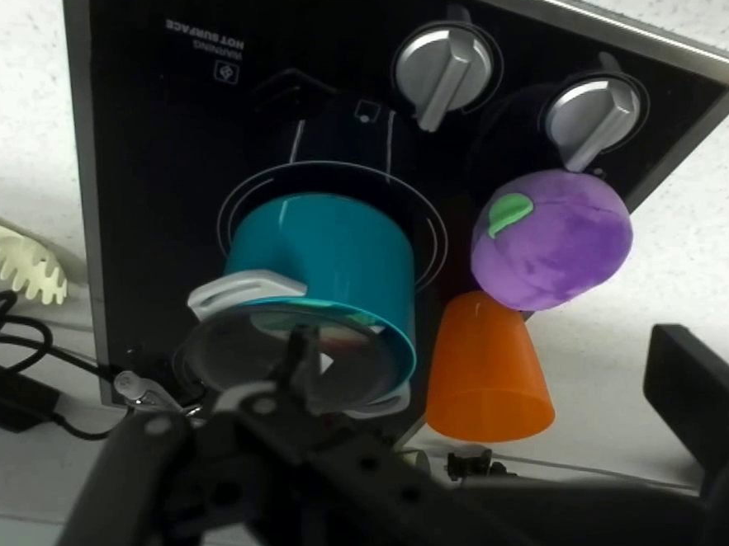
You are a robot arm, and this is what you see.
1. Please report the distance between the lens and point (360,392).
34 centimetres
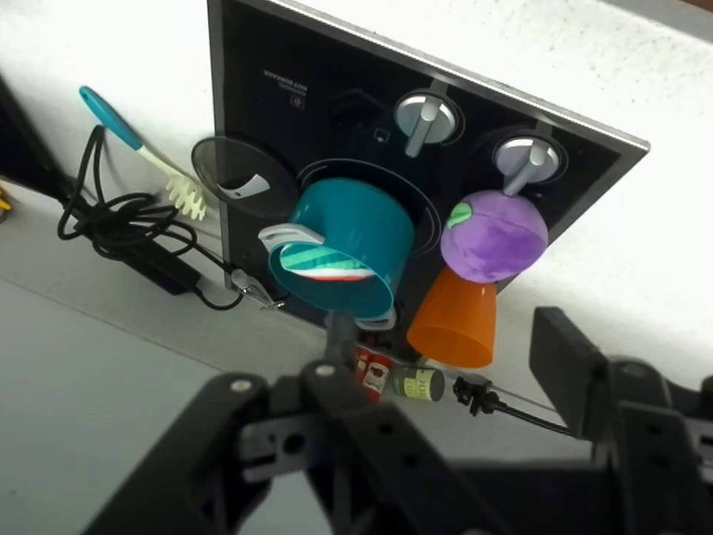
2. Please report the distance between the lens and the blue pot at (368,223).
43 centimetres
